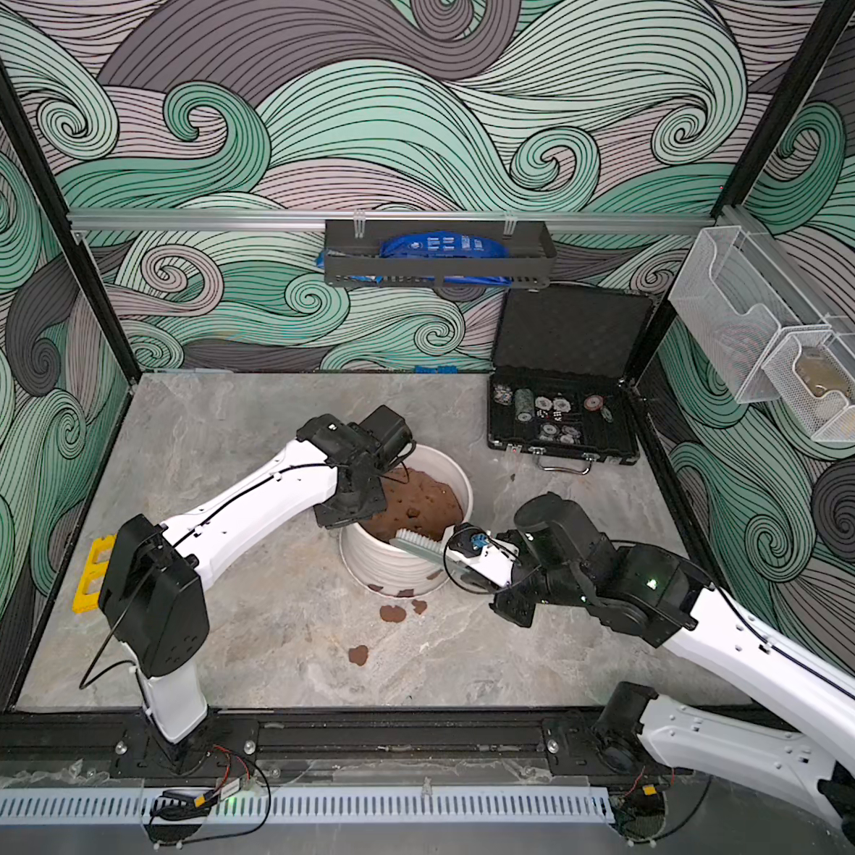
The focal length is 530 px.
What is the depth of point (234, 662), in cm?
82.8
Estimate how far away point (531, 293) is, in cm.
107.0
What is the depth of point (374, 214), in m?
0.969
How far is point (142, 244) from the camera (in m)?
1.021
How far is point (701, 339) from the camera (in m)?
0.913
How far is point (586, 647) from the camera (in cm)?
84.0
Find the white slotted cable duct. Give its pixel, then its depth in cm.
(138, 806), 70.6 cm
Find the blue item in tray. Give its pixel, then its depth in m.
(418, 245), 0.946 m
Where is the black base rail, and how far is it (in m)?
(467, 740), 0.775 m
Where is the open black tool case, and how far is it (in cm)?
(559, 394), 119.1 cm
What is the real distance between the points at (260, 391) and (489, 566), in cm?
74.9
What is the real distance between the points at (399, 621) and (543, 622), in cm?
23.6
